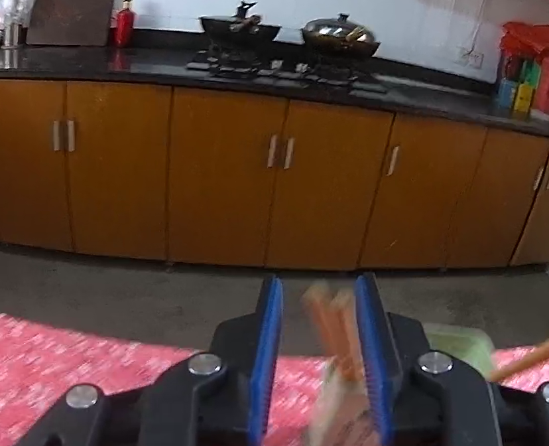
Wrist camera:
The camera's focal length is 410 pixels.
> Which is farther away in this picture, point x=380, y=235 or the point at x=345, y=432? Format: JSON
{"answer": "point x=380, y=235"}
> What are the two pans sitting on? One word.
Stove
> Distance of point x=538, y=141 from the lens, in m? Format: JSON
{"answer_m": 1.39}
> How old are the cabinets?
Can't tell from the photo.
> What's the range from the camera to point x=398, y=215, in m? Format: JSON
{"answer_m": 1.50}
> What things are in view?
Wooden cabinets, a dark countertop, a stove with two pans, a red bottle, a pink-red patterned cloth, blurry wooden sticks and a gripper.
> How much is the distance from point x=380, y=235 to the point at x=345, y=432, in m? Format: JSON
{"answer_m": 1.31}
